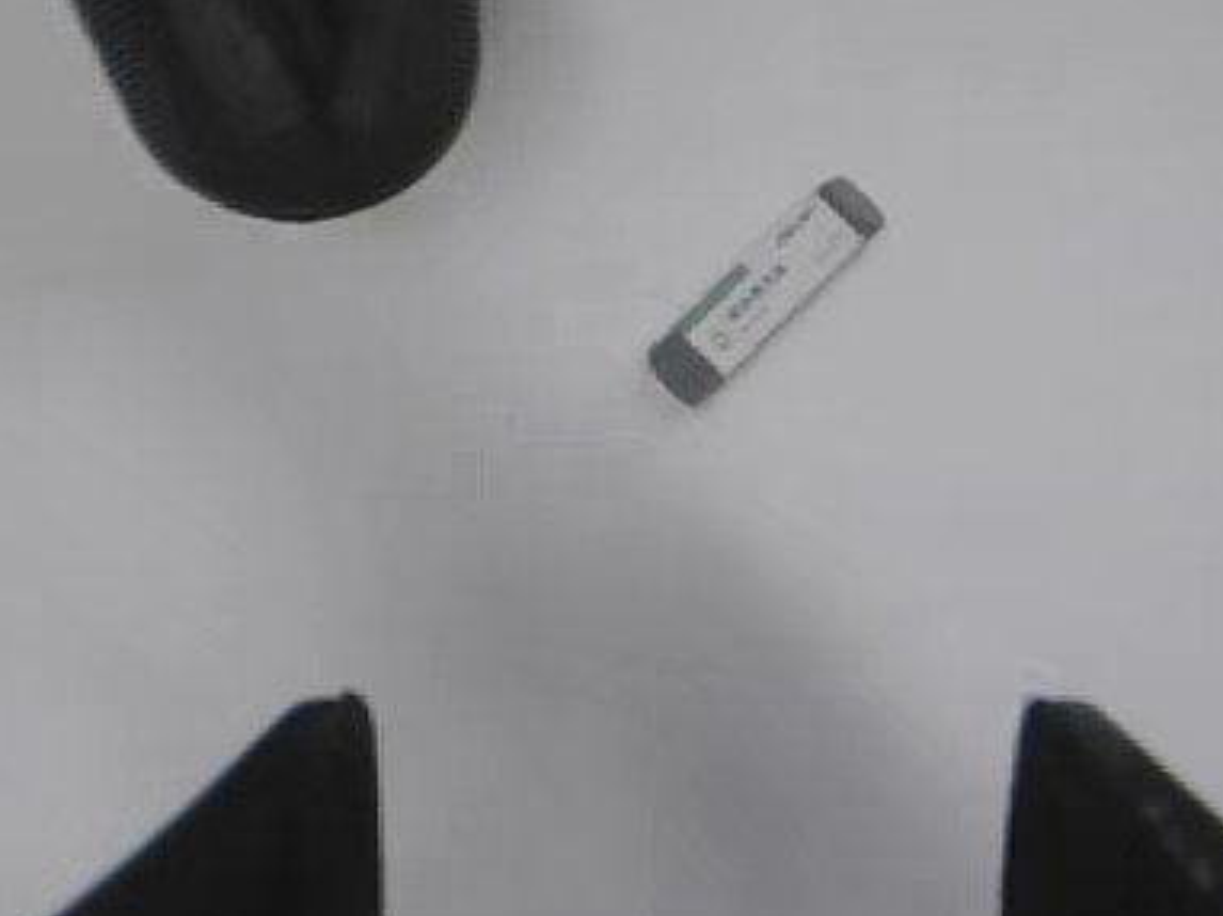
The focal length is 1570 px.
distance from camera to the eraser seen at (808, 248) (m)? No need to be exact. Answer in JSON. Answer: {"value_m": 0.32}
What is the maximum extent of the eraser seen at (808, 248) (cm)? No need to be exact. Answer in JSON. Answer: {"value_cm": 6}
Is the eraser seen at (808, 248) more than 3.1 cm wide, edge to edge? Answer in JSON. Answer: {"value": false}
